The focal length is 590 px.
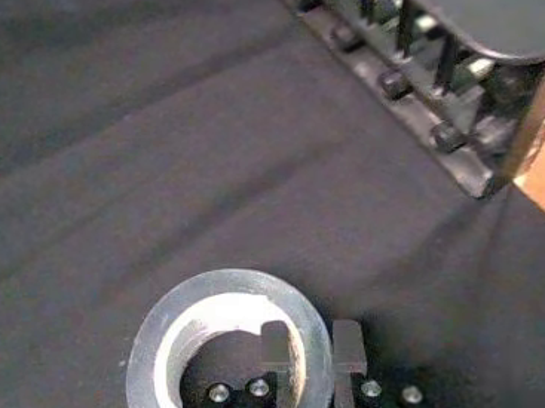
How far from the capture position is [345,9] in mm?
235

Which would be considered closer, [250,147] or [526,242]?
[526,242]

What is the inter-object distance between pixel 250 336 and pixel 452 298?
0.068 metres

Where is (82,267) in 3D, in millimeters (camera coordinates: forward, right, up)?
(217, -69, -23)

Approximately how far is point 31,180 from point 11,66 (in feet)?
0.220

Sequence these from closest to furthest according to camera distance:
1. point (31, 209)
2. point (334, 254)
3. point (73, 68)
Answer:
1. point (334, 254)
2. point (31, 209)
3. point (73, 68)

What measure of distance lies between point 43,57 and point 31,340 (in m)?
0.133

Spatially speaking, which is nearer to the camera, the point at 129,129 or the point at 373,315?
the point at 373,315

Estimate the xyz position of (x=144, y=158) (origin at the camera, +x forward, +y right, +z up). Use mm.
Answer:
(237, -51, 19)

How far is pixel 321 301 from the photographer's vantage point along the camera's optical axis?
20.1 centimetres

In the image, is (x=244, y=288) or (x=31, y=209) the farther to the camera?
(x=31, y=209)

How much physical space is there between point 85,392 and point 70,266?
0.151 feet

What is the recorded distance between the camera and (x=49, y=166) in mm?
239

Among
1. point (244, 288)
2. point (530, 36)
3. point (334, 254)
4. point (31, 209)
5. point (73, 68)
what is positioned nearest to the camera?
point (530, 36)

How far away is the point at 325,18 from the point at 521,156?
0.106 m

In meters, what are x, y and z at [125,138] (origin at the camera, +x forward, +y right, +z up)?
(0.242, -0.061, 0.027)

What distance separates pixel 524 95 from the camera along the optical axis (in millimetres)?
160

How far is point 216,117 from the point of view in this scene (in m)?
0.242

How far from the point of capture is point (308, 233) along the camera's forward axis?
0.213m

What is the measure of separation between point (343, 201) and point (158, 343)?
0.083 metres

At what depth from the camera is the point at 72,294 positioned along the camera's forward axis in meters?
0.212

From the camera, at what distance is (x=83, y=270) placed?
216 mm

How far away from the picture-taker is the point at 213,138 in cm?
23.8
